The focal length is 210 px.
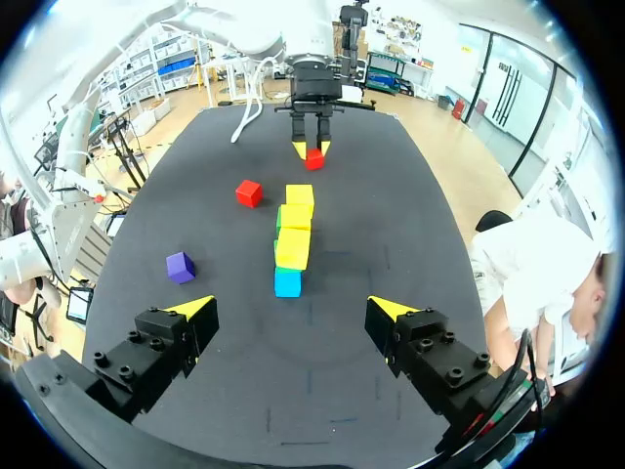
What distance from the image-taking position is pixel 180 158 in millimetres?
417

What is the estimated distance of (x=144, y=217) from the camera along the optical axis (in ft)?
1.040

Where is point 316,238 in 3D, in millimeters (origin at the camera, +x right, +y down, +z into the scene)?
(26, 17, 303)

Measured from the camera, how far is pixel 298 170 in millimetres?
391

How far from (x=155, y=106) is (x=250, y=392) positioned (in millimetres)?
3439

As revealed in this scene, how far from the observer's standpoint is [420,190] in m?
0.377

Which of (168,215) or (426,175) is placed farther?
(426,175)

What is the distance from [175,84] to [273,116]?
4399 millimetres

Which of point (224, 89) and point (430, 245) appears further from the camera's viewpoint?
point (224, 89)

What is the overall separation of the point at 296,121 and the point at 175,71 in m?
4.317

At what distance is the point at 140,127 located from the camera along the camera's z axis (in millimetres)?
1923

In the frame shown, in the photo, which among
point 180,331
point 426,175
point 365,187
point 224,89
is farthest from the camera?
point 224,89

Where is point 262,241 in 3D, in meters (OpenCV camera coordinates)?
(-0.054, 0.021, 0.298)

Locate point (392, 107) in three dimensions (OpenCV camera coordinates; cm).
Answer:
(142.7, -184.3, 256.8)

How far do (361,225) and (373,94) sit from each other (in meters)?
3.659

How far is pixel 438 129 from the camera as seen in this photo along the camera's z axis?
2331mm

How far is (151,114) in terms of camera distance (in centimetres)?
203.2

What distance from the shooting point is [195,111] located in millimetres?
2294

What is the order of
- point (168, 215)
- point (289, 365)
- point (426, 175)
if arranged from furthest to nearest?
point (426, 175) > point (168, 215) > point (289, 365)

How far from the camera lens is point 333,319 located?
236mm

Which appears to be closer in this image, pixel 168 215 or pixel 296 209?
pixel 296 209

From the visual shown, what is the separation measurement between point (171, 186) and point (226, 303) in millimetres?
279

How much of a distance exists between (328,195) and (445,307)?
27.1 centimetres
